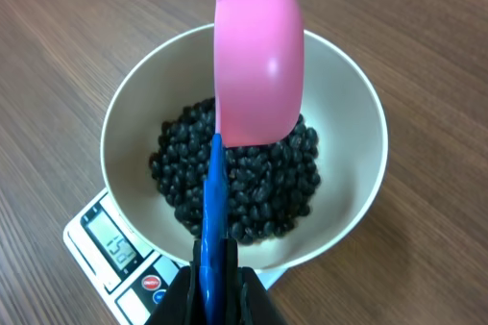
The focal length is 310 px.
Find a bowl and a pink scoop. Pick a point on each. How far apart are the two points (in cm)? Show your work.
Bowl: pixel (167, 83), depth ≈ 23.2 cm
Pink scoop: pixel (258, 60), depth ≈ 11.5 cm
Gap across the image ≈ 5.8 cm
Depth gap = 23.2 − 11.5 = 11.7 cm
Straight-line distance = √(gap across the image² + depth gap²) = √(5.8² + 11.7²) = 13.1 cm
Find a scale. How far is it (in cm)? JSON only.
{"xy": [131, 273], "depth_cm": 24.2}
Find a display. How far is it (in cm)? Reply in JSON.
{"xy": [122, 254], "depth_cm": 24.9}
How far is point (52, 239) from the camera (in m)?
0.281
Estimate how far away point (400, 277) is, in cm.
23.5
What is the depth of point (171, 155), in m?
0.232
